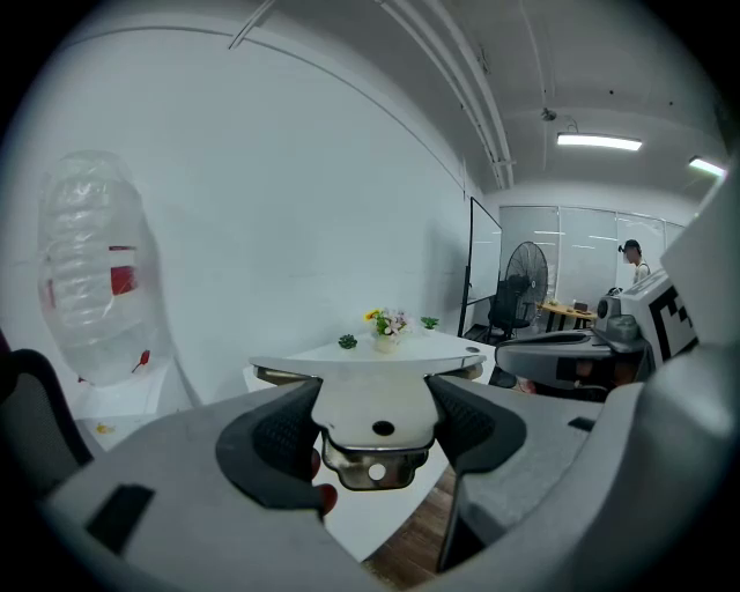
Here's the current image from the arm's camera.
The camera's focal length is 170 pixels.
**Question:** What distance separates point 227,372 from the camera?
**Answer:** 49.6 cm

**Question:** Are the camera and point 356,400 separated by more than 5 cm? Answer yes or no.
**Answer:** yes

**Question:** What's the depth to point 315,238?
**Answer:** 68.4 cm

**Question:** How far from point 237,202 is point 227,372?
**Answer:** 59.5 cm

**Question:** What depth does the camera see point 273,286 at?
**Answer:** 59.5 cm

